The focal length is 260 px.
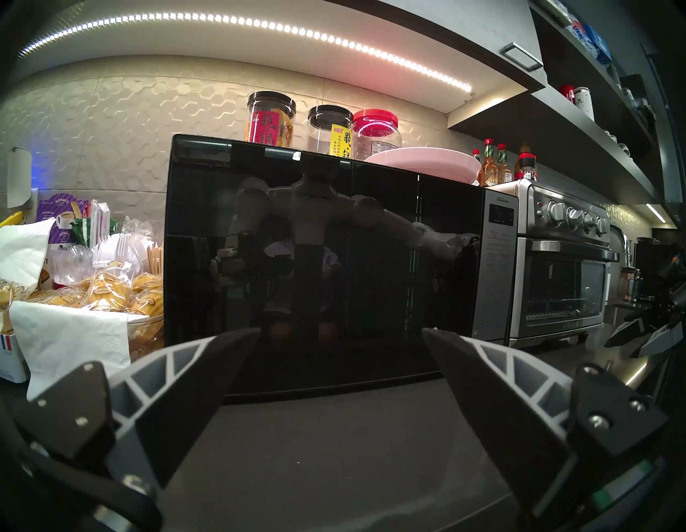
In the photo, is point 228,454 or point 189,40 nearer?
point 228,454

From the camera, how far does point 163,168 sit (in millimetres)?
575

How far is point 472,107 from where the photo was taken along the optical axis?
710 mm

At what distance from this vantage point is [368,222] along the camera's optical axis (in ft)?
1.066

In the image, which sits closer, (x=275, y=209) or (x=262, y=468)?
(x=262, y=468)

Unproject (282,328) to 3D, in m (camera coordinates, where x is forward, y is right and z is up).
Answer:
(0.300, -0.068, -0.074)

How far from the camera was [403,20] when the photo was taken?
392 millimetres

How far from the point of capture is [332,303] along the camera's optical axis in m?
0.319

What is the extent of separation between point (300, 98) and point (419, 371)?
71.3cm

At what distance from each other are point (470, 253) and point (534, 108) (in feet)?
1.845

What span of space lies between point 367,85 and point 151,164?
2.003 ft

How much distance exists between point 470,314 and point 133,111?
0.854 m

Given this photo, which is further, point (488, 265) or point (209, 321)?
point (488, 265)

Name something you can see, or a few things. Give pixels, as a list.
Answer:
- plate (422, 163)

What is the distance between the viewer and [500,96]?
0.608m

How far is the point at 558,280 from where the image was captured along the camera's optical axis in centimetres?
47.5

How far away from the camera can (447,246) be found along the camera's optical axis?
37.1cm

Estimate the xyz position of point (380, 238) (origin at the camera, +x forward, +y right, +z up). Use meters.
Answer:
(0.333, 0.051, 0.034)
